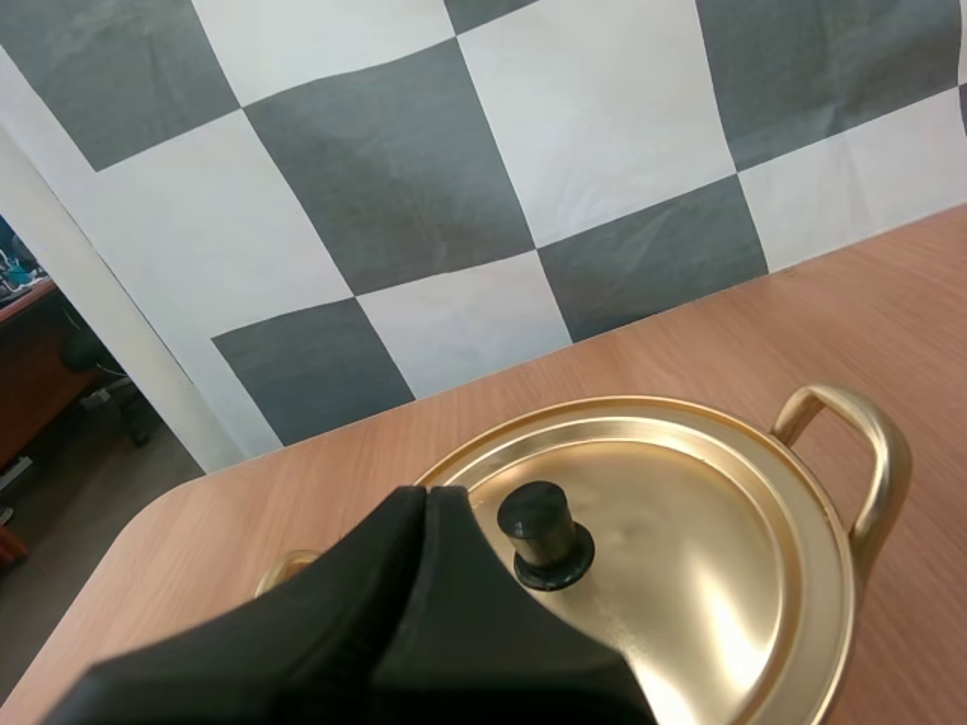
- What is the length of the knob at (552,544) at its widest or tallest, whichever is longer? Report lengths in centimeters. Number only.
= 3.3
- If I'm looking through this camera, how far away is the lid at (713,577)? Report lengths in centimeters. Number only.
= 17.6
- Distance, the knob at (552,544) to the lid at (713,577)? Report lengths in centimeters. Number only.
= 5.0
